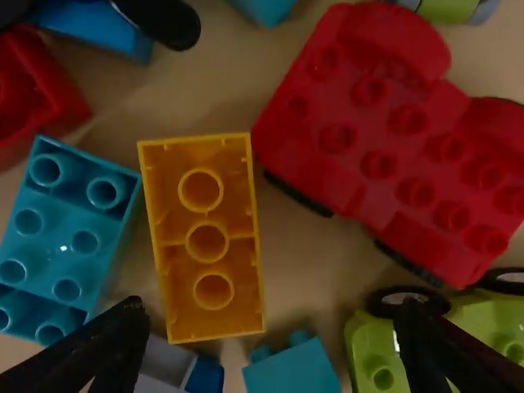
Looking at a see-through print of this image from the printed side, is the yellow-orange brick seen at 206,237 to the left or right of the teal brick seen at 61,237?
right
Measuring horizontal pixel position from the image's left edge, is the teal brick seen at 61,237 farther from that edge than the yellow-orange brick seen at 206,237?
no
